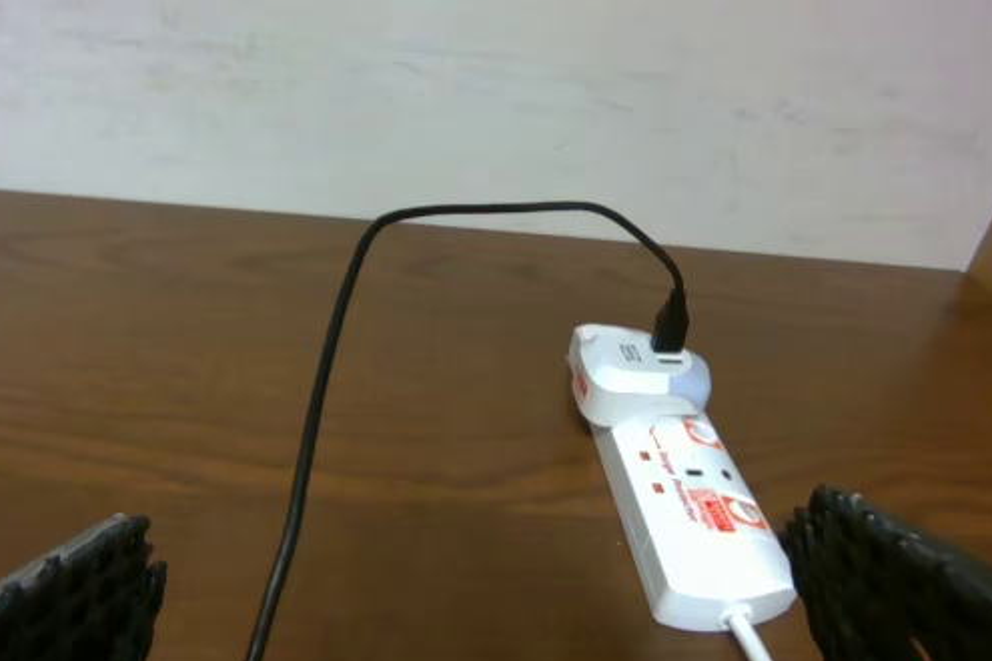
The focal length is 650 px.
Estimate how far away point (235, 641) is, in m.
0.251
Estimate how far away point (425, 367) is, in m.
0.421
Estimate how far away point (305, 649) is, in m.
0.252
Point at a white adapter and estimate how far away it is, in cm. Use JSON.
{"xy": [712, 565], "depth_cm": 27.2}
